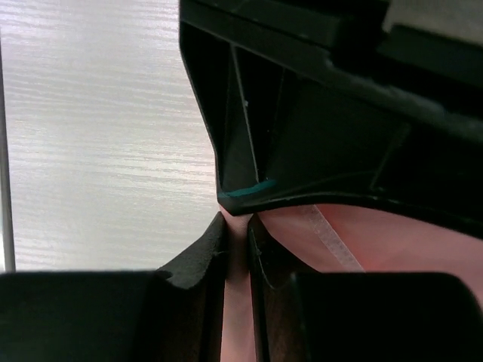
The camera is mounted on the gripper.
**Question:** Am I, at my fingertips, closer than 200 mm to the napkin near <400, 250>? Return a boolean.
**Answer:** true

